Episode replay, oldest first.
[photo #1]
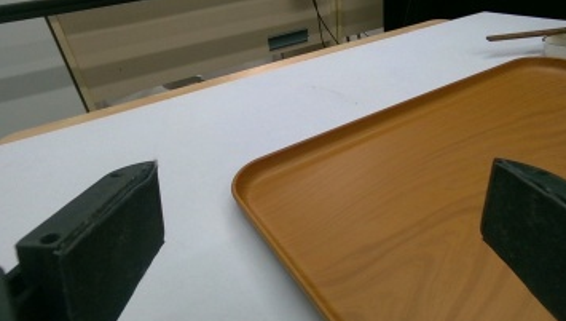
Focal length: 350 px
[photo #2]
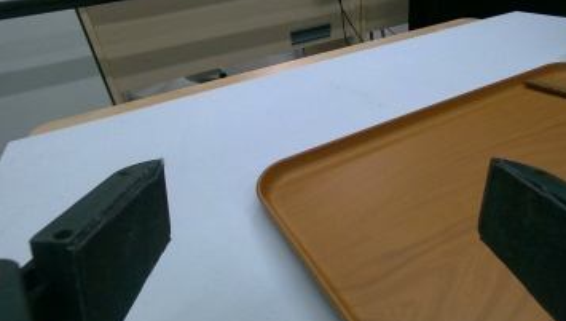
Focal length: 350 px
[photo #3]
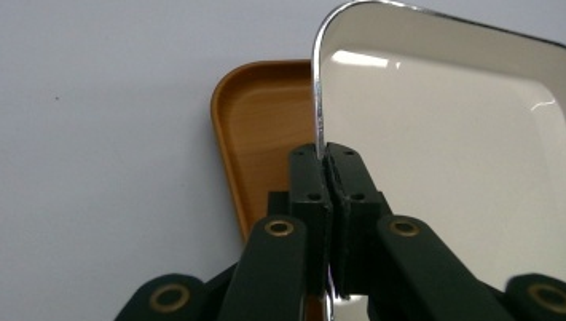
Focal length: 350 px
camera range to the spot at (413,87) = 18.2 cm
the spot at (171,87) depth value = 16.9 cm
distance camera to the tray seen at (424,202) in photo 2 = 22.1 cm
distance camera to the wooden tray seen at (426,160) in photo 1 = 24.9 cm
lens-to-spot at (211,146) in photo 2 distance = 31.7 cm
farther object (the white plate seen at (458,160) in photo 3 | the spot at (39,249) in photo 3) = The white plate seen at (458,160) in photo 3
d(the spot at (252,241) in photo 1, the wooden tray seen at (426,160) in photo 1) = 13.9 cm
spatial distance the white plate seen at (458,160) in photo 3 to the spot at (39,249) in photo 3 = 18.5 cm
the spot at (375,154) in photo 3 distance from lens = 16.6 cm
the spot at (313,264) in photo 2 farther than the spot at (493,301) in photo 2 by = 3.1 cm
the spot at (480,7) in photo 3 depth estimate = 30.4 cm
